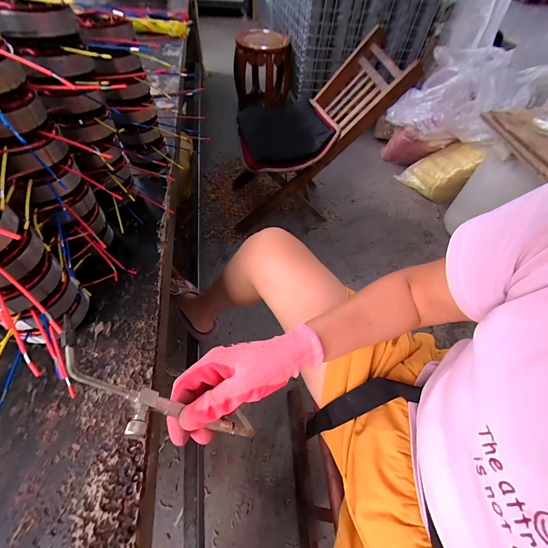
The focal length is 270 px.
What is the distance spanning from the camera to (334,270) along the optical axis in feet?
3.655

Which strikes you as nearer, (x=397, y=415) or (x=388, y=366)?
(x=397, y=415)

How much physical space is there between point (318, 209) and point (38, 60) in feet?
3.474

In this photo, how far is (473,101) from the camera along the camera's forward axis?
113.0cm

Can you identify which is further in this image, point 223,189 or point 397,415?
point 223,189

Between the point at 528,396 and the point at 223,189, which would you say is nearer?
the point at 528,396

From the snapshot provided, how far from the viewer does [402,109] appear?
48.65 inches

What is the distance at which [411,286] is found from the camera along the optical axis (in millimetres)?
341

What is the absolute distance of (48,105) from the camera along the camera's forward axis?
341mm

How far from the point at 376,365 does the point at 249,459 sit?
568 millimetres

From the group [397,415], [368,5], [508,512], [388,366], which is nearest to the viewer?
[508,512]

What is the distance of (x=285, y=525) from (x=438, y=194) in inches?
55.42

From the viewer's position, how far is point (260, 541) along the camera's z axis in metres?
0.666

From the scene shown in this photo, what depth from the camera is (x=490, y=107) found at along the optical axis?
1.138 metres

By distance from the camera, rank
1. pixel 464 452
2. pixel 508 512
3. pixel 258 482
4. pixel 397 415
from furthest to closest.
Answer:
1. pixel 258 482
2. pixel 397 415
3. pixel 464 452
4. pixel 508 512

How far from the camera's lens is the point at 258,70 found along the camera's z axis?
1.612 meters

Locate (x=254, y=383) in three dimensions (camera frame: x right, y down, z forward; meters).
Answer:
(-0.017, 0.098, 0.240)

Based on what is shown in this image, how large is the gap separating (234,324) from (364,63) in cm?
102.2

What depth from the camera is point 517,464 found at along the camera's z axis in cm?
16.1

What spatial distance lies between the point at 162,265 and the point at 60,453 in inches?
10.30

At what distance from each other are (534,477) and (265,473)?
0.743m

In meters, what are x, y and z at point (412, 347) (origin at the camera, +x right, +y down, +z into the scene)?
(0.219, 0.116, 0.428)

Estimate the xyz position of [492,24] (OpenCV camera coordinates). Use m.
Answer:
(1.030, -1.177, 1.269)
